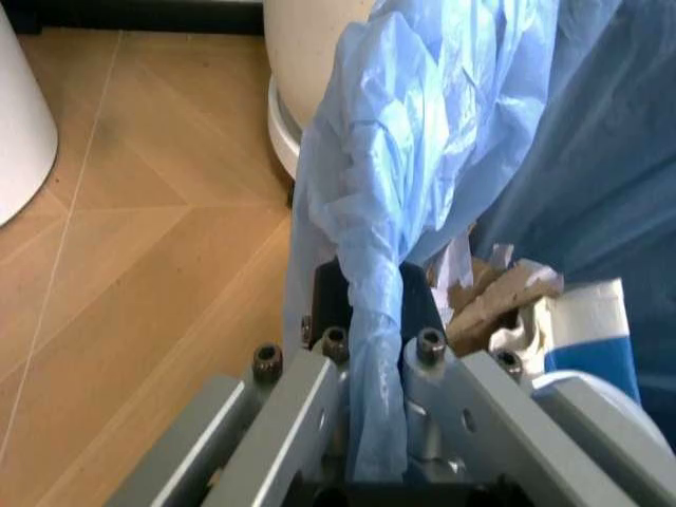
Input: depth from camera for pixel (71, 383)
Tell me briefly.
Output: Seen from the camera, pixel (71, 383) lies at a depth of 47cm.
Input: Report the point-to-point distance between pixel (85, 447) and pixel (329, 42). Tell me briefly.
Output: The segment joining pixel (85, 447) and pixel (329, 42) has a length of 50cm.
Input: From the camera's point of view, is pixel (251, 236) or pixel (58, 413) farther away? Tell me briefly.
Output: From the camera's viewpoint, the farther of pixel (58, 413) and pixel (251, 236) is pixel (251, 236).
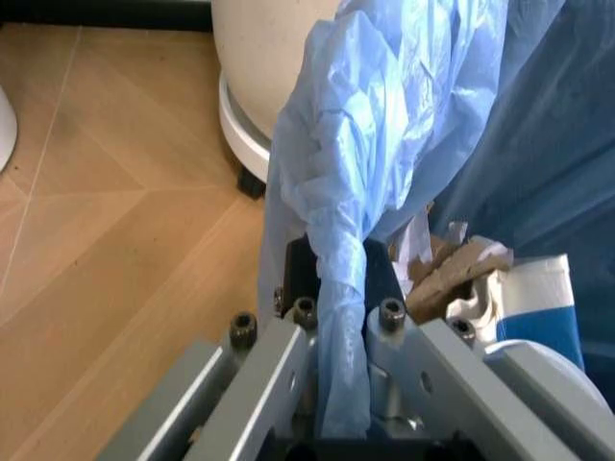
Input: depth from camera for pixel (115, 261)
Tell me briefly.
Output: Seen from the camera, pixel (115, 261) lies at a depth of 54cm.
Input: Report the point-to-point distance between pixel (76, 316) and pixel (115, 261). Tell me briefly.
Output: The segment joining pixel (76, 316) and pixel (115, 261) has a length of 9cm.
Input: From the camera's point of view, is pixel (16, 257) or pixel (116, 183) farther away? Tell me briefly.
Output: From the camera's viewpoint, the farther of pixel (116, 183) and pixel (16, 257) is pixel (116, 183).
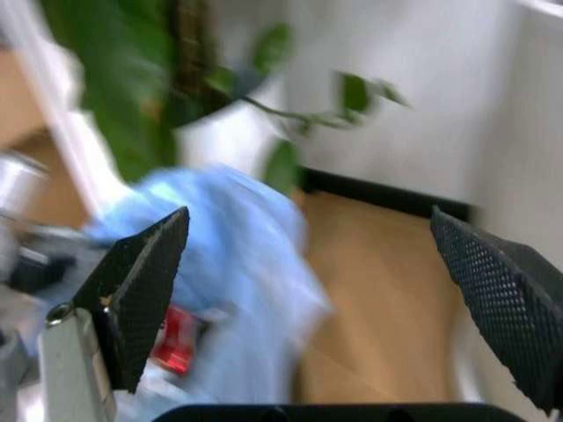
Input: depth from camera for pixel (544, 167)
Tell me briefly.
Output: Seen from the camera, pixel (544, 167) lies at a depth of 23cm.
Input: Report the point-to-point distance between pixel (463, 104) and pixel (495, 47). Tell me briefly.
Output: The segment joining pixel (463, 104) and pixel (495, 47) has a length of 10cm.
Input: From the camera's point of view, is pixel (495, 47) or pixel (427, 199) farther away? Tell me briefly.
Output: From the camera's viewpoint, the farther of pixel (427, 199) and pixel (495, 47) is pixel (427, 199).
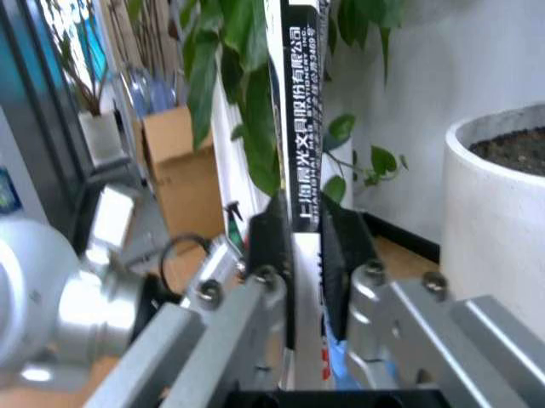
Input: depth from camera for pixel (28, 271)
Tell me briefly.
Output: Seen from the camera, pixel (28, 271) lies at a depth of 23cm.
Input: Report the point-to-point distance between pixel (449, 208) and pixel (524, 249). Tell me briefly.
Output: The segment joining pixel (449, 208) and pixel (524, 249) has a length of 13cm.
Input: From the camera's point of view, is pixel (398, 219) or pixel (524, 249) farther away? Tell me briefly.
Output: From the camera's viewpoint, the farther of pixel (524, 249) and pixel (398, 219) is pixel (398, 219).
